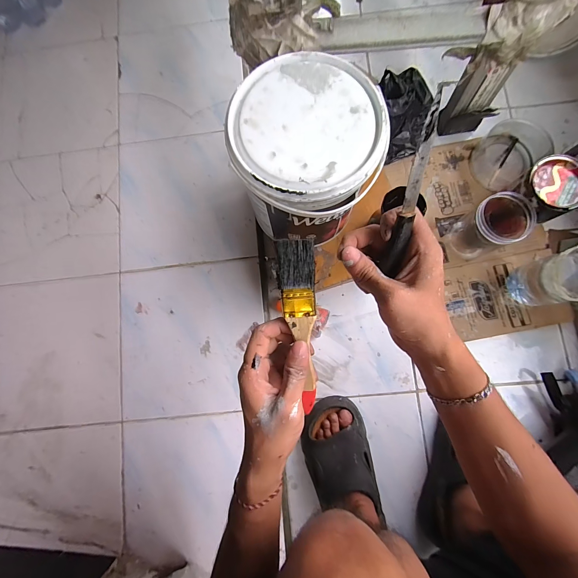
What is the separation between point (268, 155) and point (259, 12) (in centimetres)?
24.0

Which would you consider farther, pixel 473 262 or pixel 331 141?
pixel 473 262

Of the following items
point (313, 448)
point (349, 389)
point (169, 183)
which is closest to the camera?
point (313, 448)

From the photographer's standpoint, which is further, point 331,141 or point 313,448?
point 313,448

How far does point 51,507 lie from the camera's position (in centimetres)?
53.8

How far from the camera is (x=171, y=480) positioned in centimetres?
53.6

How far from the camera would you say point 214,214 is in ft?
2.04

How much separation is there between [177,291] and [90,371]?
0.24 meters

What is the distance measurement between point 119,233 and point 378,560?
2.225 ft

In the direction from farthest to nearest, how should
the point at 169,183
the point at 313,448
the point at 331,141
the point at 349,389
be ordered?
the point at 169,183, the point at 349,389, the point at 313,448, the point at 331,141

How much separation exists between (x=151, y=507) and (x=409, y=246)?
0.64 meters

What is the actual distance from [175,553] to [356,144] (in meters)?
0.73

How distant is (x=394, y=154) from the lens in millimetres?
621

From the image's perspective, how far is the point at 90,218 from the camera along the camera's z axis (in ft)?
2.05

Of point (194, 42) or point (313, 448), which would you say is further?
point (194, 42)

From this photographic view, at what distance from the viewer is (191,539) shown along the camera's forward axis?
50.8 cm

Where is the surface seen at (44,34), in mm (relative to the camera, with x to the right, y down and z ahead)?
(-594, -620, 688)

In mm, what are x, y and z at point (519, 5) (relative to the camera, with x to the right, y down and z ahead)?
(323, -397, 396)

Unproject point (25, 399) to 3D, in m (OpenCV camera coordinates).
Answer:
(-0.541, 0.227, 0.581)

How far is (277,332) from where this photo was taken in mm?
272

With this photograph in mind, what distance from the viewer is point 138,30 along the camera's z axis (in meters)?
0.68

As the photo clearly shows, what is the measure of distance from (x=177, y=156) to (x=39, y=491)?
73.2cm

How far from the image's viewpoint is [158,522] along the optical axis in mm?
526
